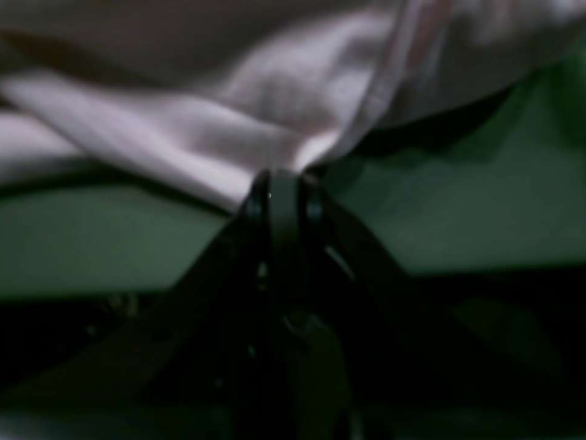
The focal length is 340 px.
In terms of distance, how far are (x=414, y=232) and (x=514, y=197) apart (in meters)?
0.036

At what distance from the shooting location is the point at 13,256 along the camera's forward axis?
5.43 inches

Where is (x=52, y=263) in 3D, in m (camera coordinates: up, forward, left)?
(-0.017, 0.135, 0.096)

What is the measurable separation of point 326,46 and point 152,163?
72 mm

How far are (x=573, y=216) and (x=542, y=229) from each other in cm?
1.1

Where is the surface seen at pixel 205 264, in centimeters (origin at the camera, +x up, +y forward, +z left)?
(-1.0, 7.8, 2.0)

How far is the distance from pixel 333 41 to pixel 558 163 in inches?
3.43

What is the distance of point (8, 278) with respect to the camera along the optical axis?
0.448 feet

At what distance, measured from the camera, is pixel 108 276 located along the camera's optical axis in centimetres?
13.1

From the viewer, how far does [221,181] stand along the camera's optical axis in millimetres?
118

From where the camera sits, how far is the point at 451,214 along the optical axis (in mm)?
116

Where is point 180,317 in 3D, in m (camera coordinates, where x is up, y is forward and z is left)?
(-0.018, 0.063, 0.021)

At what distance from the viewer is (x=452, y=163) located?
11.8cm

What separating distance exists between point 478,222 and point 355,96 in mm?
60

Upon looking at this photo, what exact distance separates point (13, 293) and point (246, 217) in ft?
0.369

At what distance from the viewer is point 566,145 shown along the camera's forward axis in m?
0.113

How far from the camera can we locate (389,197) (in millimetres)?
120

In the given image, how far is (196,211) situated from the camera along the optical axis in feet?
0.415
